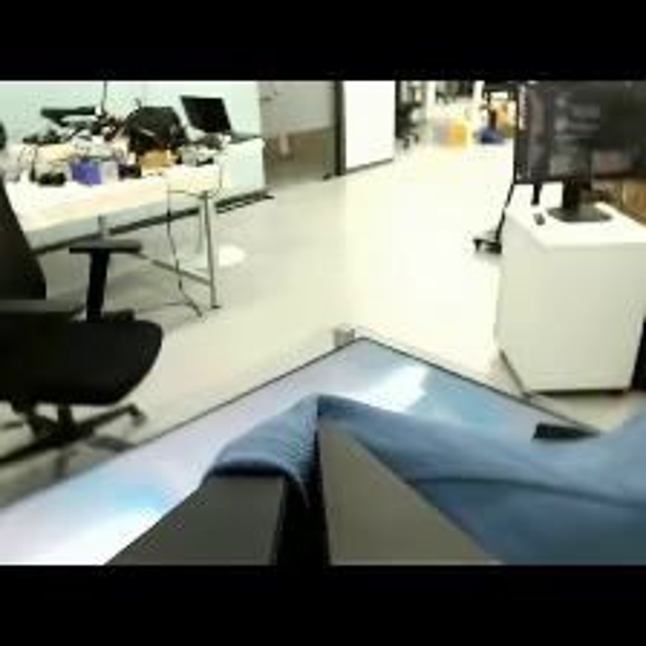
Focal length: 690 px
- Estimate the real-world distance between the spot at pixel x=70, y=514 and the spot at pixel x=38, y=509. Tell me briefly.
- About 5.4 cm, straight-line.
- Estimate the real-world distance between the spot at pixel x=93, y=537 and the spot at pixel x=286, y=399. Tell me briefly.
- About 47.6 cm, straight-line.
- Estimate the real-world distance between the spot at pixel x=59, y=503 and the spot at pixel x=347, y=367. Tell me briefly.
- About 64.4 cm, straight-line.
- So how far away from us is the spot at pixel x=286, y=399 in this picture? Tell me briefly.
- 135.5 cm or so.
